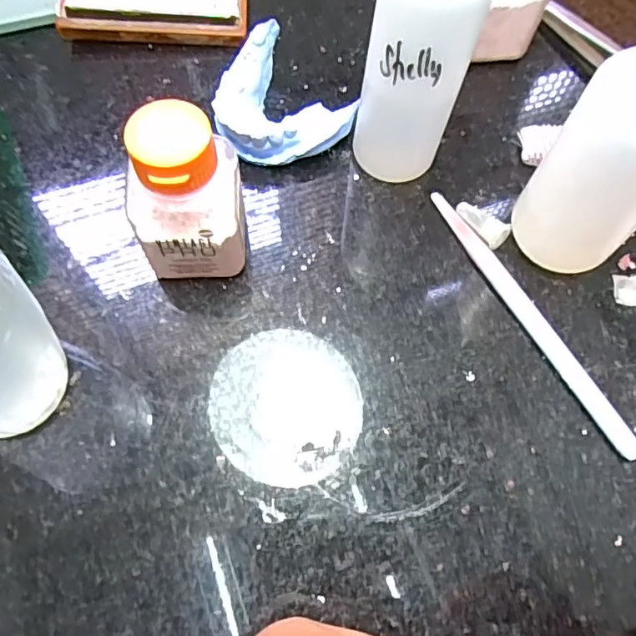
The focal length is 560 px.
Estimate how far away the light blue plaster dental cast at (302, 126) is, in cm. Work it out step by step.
Edges: (248, 35), (349, 133)
Physical size ≈ 6.8 cm
Apparent size = sqrt((349 - 248)^2 + (133 - 35)^2) = 141 px
Depth = focal length * physical size / apparent size = 560 * 6.8 / 141 = 27.0 cm
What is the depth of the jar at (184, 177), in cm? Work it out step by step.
Edges: (180, 99), (186, 279)
Physical size ≈ 7.0 cm
Apparent size = sqrt((186 - 180)^2 + (279 - 99)^2) = 180 px
Depth = focal length * physical size / apparent size = 560 * 7.0 / 180 = 21.8 cm
